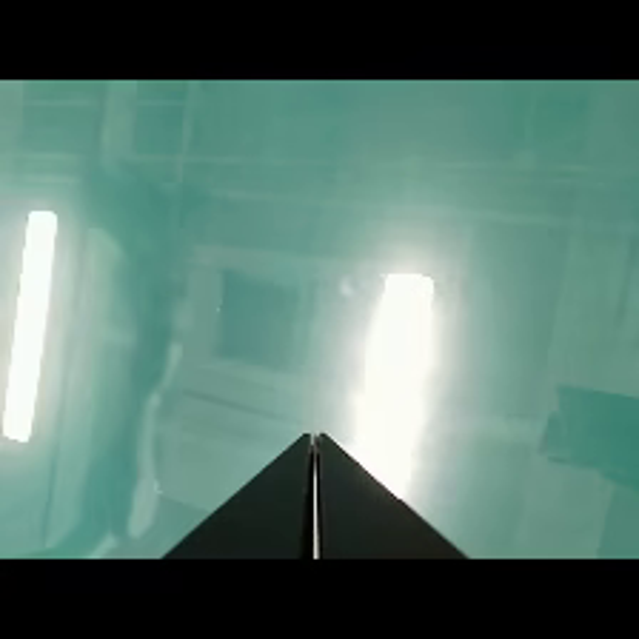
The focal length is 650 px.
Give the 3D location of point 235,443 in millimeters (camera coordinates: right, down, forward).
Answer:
(-23, 49, 363)

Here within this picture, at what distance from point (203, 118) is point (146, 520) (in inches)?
9.37

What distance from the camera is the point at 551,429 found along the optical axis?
284mm

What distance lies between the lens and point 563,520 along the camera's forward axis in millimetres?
283

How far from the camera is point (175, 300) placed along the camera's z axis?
38.2 centimetres

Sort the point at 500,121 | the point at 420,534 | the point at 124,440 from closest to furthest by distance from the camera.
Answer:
the point at 420,534 < the point at 500,121 < the point at 124,440

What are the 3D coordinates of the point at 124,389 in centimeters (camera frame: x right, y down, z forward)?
(-9.4, 2.1, 40.1)

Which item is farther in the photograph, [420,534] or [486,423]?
[486,423]

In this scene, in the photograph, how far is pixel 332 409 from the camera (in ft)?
1.095

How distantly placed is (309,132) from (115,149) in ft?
0.436

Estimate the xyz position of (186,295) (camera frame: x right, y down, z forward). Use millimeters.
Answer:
(-52, -35, 378)

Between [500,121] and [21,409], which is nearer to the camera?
[500,121]

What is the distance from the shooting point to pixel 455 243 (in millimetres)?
304

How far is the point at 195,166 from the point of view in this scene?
0.373 m

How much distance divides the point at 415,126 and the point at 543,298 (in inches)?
3.99

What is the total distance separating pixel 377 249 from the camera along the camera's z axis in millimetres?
322

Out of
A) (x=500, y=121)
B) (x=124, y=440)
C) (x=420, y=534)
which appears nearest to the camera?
(x=420, y=534)

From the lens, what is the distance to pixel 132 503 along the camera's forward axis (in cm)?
39.9

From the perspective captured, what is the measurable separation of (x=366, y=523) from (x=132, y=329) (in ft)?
0.994

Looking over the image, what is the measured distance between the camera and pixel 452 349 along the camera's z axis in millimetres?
304

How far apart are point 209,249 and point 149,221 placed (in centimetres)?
4.8

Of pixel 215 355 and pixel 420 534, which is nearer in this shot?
pixel 420 534

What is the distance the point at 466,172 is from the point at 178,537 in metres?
0.253
